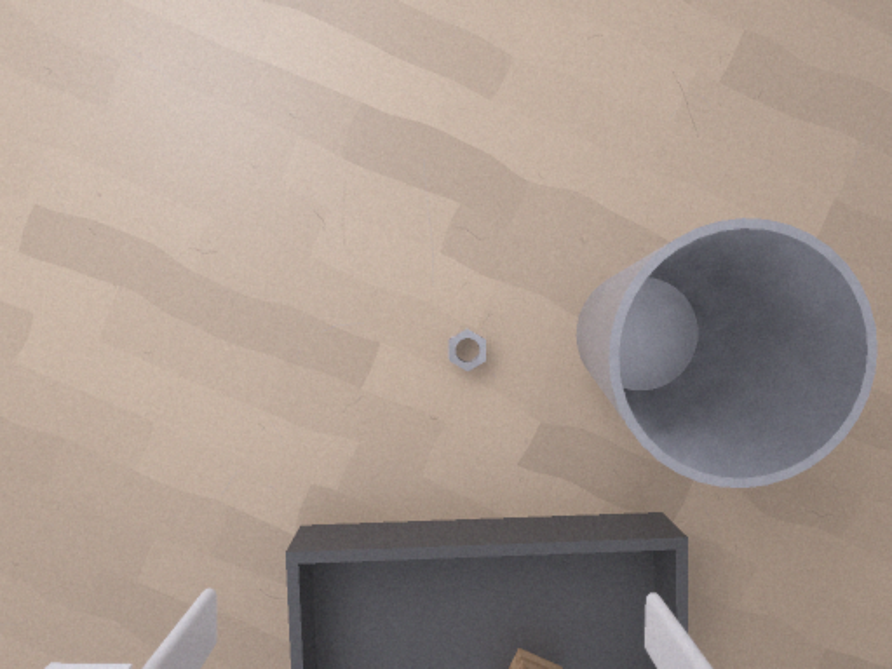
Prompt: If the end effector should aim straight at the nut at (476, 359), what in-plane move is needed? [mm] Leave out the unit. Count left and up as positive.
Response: [-18, +45]

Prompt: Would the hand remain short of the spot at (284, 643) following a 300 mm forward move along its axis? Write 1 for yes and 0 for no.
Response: 0

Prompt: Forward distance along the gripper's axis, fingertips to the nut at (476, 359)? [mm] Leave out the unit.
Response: 136

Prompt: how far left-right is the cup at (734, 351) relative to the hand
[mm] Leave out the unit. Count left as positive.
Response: -121

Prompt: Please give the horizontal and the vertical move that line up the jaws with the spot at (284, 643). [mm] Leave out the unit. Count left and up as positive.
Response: [+69, -88]

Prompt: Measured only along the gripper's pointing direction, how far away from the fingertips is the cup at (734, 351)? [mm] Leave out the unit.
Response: 113

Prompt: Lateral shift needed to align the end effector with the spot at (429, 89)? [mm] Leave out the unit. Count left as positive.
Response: +2

